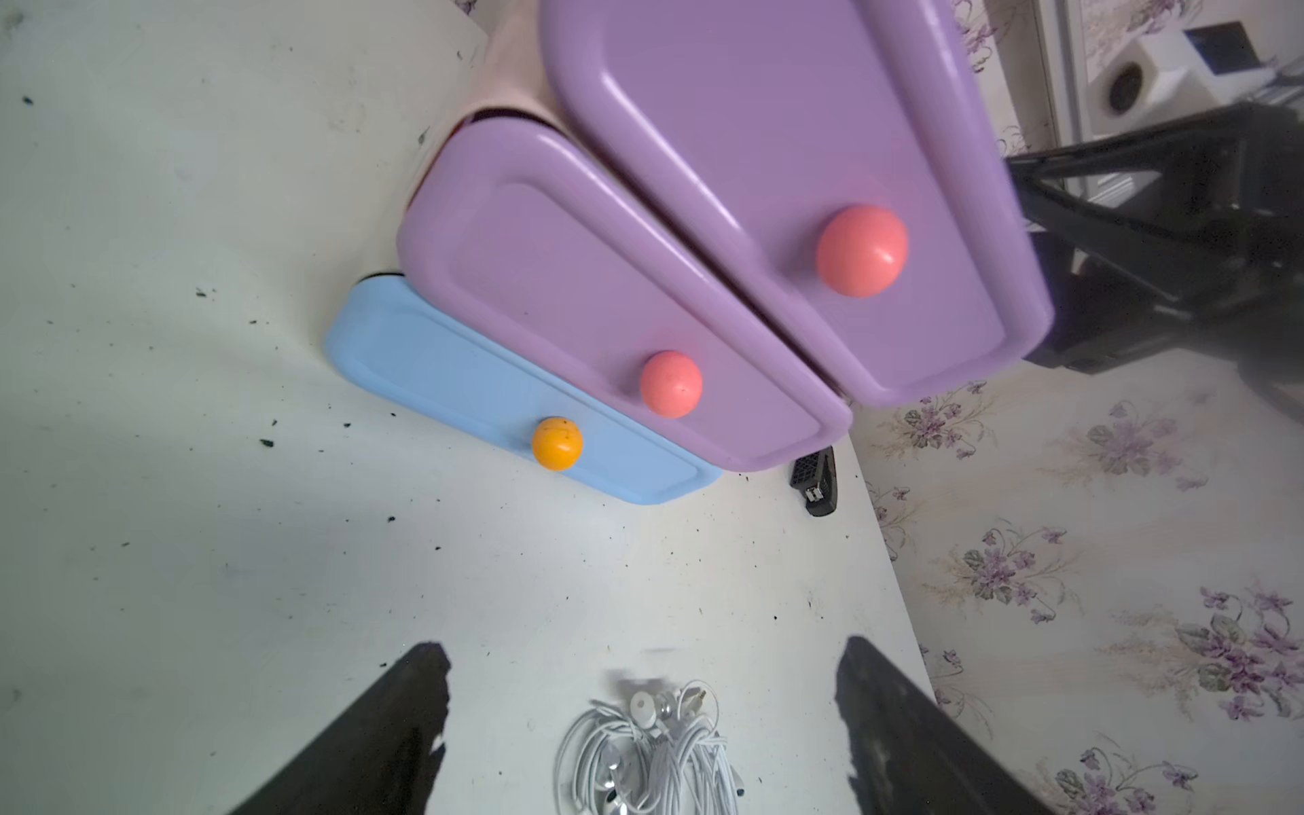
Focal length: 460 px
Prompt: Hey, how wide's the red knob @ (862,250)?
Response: 2.4 centimeters

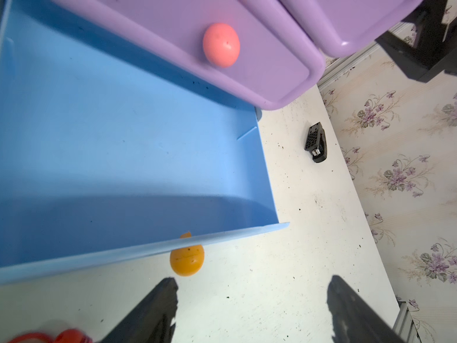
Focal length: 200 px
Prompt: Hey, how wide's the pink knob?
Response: 2.3 centimeters

